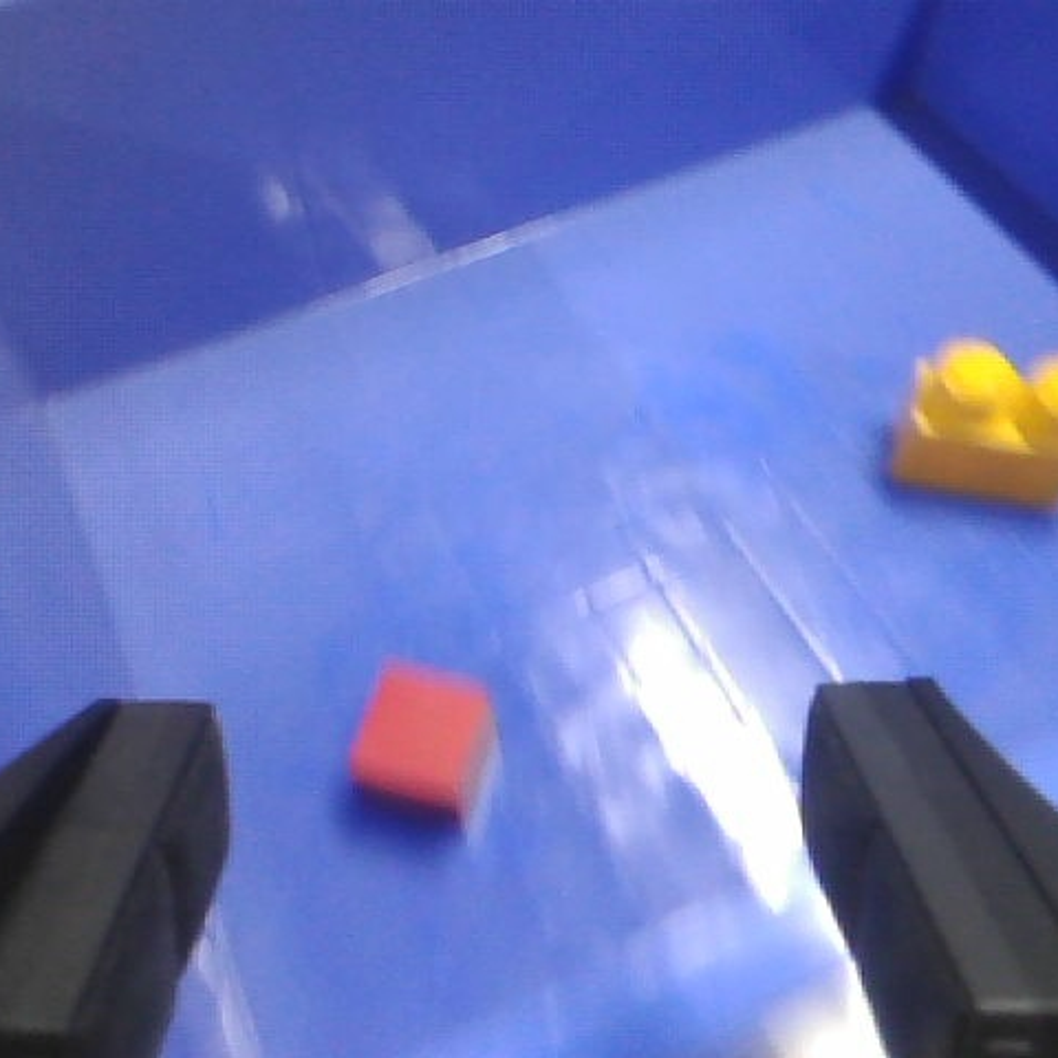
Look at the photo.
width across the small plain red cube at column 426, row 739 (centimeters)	3.9
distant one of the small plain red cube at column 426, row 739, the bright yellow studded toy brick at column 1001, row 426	bright yellow studded toy brick
